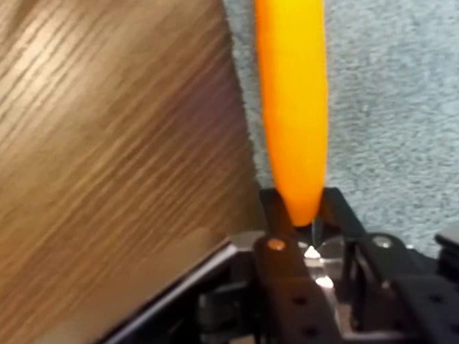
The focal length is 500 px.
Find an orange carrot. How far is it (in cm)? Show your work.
Pixel: (293, 76)
Edge pixels: (259, 74), (326, 72)
Apparent size = sqrt((326 - 259)^2 + (74 - 72)^2) = 67 px
True size: about 2.1 cm
Distance from the camera = focal length * true size / apparent size = 500 * 2.1 / 67 = 15.7 cm
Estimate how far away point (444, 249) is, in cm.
12.3
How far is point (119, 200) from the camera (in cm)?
20.7
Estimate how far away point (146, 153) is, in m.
0.204
